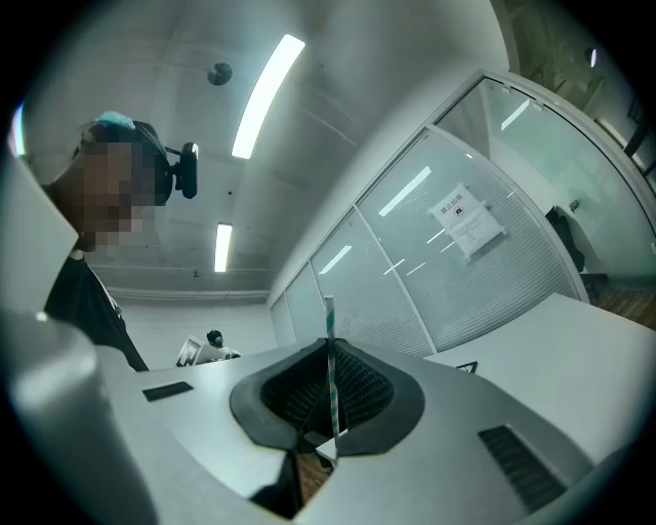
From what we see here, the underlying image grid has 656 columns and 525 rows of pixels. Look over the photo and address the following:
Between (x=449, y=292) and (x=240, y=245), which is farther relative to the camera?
(x=240, y=245)

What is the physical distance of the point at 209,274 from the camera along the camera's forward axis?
3.04m

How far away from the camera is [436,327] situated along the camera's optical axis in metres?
1.00

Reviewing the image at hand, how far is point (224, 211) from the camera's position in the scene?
245.7 centimetres

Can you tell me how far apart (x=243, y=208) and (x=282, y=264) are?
1318 millimetres

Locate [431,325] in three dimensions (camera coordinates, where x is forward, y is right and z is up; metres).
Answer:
(1.035, 0.776, -0.487)

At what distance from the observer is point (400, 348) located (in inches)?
47.33

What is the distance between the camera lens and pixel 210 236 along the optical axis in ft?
8.86

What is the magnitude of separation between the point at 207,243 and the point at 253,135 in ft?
8.69

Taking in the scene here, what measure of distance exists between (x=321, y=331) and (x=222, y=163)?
293.5 cm

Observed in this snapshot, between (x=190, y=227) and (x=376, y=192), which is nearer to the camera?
(x=376, y=192)

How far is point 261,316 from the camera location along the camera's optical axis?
354.3cm

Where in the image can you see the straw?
(331,369)

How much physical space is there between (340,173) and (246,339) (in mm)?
3740

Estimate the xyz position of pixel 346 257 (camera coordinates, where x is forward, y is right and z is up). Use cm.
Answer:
(178.6, 18.5, 5.9)

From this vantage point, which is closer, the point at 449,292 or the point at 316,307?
the point at 449,292

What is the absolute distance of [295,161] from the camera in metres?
2.22

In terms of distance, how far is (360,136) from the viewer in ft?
5.50
